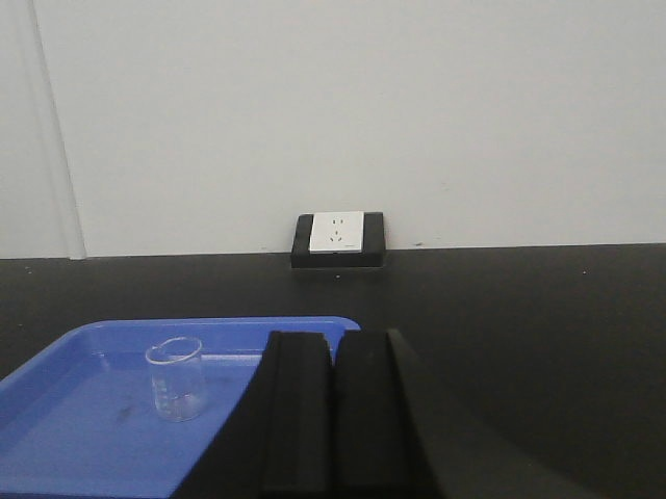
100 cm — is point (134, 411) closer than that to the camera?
yes
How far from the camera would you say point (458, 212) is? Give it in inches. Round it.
The camera is 34 in from point (458, 212).
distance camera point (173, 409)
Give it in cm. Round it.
It's roughly 44 cm from the lens.
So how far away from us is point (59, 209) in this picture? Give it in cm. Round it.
Looks like 95 cm.
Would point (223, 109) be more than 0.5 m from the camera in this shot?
yes
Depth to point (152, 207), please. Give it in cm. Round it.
93 cm.
